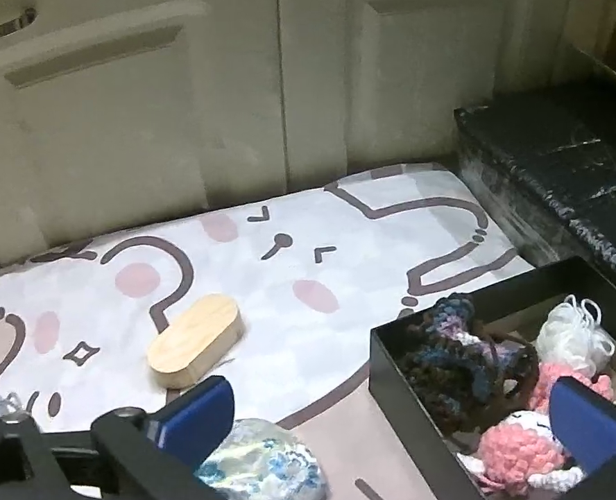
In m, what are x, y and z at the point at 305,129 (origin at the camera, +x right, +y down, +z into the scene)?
(-0.004, -0.125, 0.529)

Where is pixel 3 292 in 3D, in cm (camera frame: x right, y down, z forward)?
(-32.1, 4.1, 47.4)

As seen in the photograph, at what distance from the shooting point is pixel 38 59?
389mm

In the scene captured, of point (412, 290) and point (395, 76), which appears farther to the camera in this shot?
point (395, 76)

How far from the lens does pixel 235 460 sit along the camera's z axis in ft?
1.007

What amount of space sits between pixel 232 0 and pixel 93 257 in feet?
0.920

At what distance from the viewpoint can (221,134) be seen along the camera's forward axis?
50.4cm

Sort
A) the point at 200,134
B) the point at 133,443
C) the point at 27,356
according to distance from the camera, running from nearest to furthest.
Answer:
the point at 133,443
the point at 27,356
the point at 200,134

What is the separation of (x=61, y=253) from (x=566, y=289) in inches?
19.46

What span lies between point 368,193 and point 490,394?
0.967 feet

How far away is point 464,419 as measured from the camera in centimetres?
31.2

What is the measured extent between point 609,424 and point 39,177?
509mm

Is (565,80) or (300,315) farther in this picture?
(565,80)

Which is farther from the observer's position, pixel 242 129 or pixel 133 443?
pixel 242 129

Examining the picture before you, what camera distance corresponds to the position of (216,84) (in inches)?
18.32

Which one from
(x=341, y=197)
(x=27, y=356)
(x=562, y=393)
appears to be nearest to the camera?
(x=562, y=393)

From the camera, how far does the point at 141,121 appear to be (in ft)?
1.530

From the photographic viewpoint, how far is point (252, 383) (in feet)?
1.269

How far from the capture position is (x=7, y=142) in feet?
1.399

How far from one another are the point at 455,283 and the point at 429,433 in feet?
0.648

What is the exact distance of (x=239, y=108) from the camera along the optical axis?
49.1 centimetres

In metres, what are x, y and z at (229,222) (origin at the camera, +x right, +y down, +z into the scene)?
(-0.081, -0.027, 0.526)

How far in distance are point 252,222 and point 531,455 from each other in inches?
13.80
